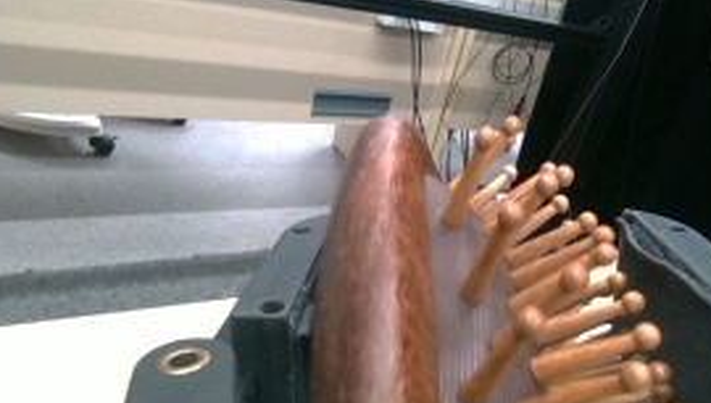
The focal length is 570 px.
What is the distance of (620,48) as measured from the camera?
48.08 inches

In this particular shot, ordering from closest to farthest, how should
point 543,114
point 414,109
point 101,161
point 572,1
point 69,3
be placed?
point 69,3 < point 572,1 < point 543,114 < point 414,109 < point 101,161

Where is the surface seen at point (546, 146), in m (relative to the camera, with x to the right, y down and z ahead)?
(0.484, -0.141, 1.408)

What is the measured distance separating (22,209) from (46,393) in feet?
4.351

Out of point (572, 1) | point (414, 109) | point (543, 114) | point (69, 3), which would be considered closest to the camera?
point (69, 3)

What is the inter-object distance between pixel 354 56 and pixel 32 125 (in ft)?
3.035

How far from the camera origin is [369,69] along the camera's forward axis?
143.6 centimetres

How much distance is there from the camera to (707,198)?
4.121 feet

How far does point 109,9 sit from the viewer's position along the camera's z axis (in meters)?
1.165

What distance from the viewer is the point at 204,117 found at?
4.474 feet

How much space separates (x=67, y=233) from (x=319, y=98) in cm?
67.0

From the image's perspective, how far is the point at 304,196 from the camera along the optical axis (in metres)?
1.783

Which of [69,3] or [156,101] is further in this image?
[156,101]

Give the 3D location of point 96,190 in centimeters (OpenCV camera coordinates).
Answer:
(-67.4, -2.6, 158.9)

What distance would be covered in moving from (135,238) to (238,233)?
0.243m

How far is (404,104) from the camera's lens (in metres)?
1.531

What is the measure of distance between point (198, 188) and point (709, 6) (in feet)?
4.567

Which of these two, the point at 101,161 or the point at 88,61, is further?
the point at 101,161

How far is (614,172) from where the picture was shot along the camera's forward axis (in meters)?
1.393

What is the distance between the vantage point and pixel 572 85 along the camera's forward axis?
1.318 m

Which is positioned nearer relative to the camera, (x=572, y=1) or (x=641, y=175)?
(x=572, y=1)

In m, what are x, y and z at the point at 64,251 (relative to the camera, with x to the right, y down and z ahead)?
(-0.646, 0.114, 1.357)

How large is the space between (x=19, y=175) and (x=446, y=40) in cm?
115.5
